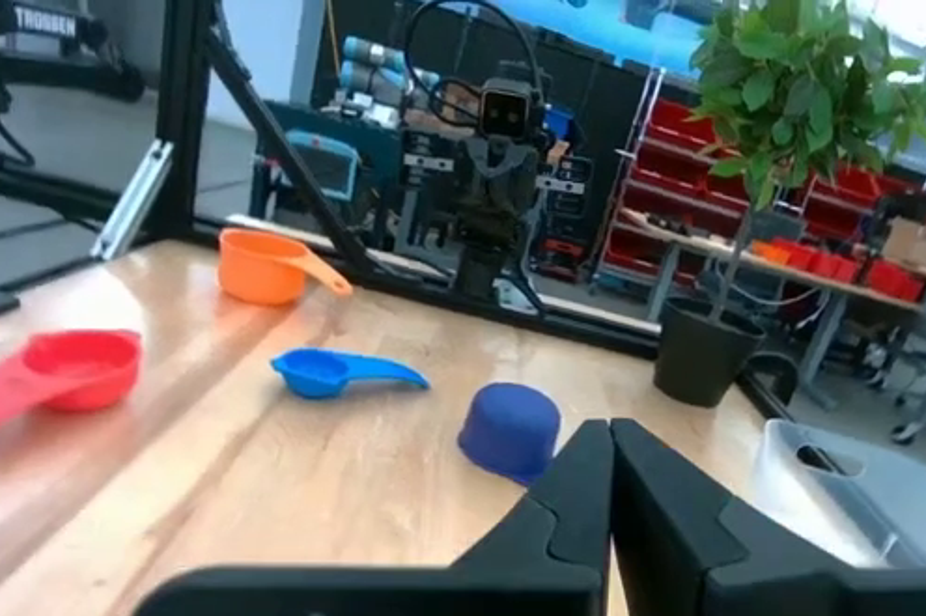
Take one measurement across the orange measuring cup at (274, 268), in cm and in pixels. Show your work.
Actual size ≈ 10.8 cm
Opposite edges: (219, 265), (338, 272)
Apparent size = sqrt((338 - 219)^2 + (272 - 265)^2) = 119 px
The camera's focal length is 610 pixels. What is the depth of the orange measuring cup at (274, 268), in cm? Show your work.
Distance from the camera = focal length * actual size / apparent size = 610 * 10.8 / 119 = 55.4 cm
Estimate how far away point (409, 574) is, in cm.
3.6
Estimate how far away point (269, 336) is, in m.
0.52
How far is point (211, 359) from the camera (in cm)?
45.8
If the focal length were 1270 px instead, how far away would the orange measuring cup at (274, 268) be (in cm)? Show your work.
Distance from the camera = focal length * actual size / apparent size = 1270 * 10.8 / 119 = 115.3 cm
